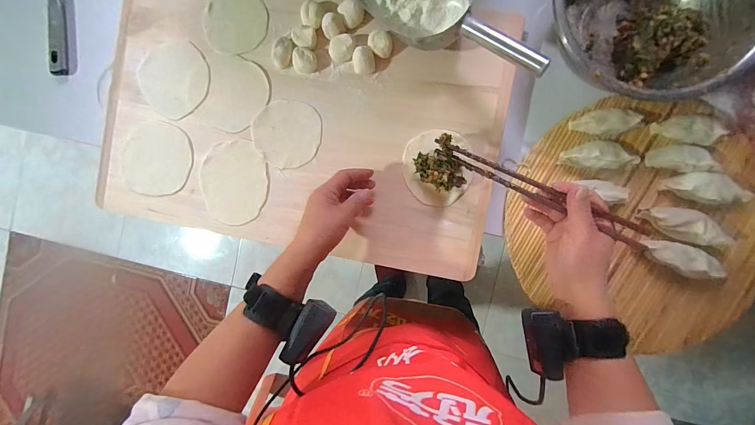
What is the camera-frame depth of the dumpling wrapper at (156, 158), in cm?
47.6
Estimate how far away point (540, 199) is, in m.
0.369
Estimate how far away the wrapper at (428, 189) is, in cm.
43.2
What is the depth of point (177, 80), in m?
0.468
